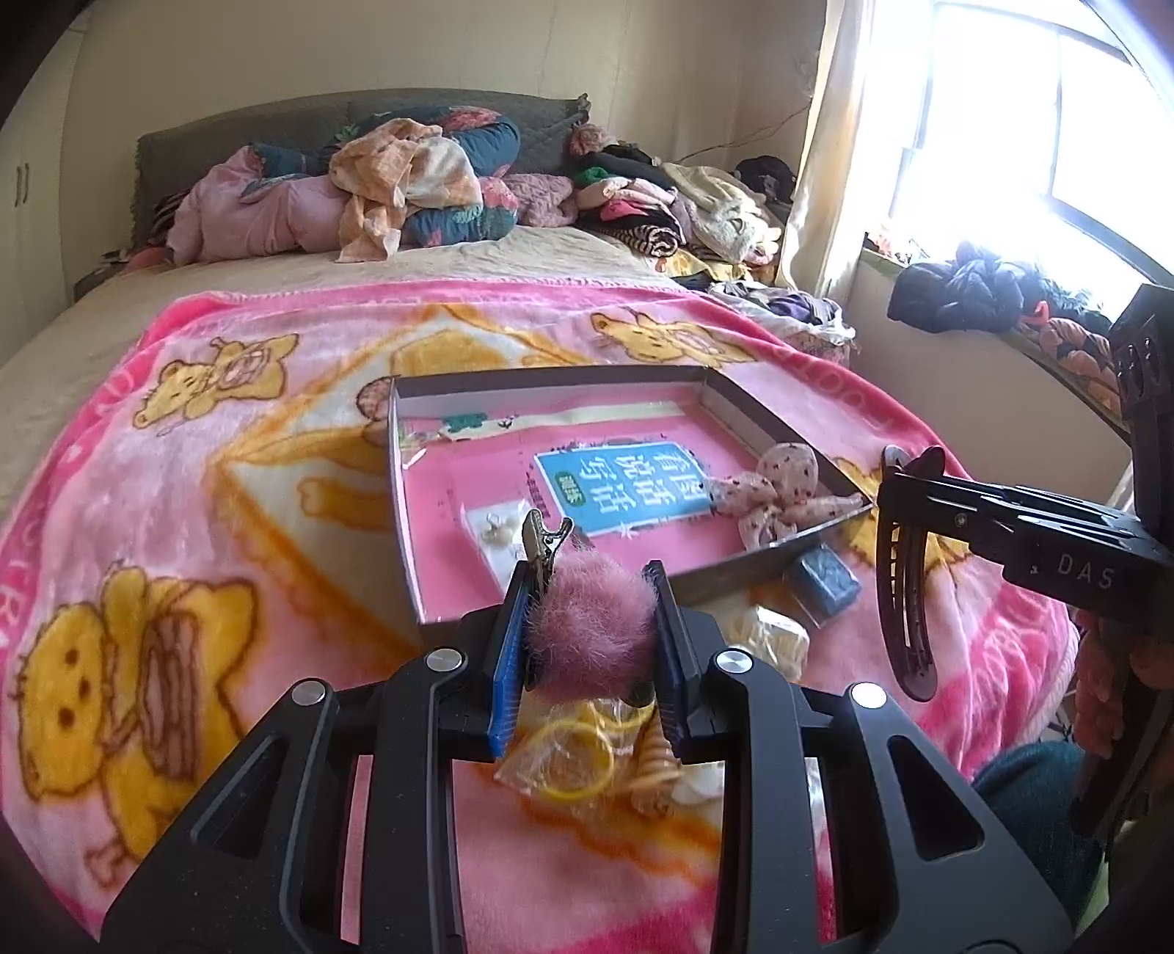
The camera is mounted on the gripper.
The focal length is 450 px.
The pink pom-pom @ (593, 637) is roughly 26 millimeters across.
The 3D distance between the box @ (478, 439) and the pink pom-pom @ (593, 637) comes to 267 millimeters.
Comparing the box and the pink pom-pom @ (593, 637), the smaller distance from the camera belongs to the pink pom-pom.
